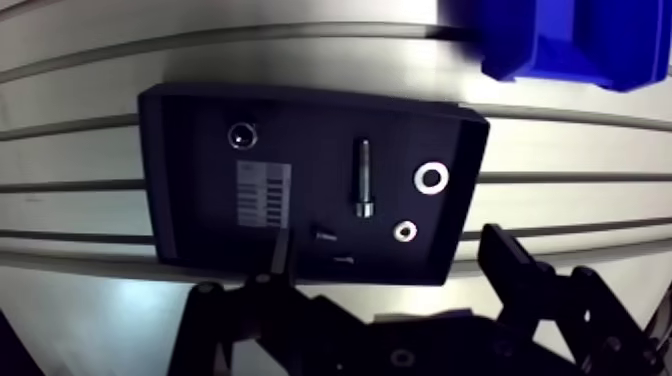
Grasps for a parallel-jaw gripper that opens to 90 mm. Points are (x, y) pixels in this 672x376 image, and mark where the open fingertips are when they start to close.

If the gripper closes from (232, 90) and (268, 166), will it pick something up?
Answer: No

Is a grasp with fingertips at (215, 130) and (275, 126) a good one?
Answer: Yes

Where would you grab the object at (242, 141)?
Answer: [[220, 126], [269, 135]]

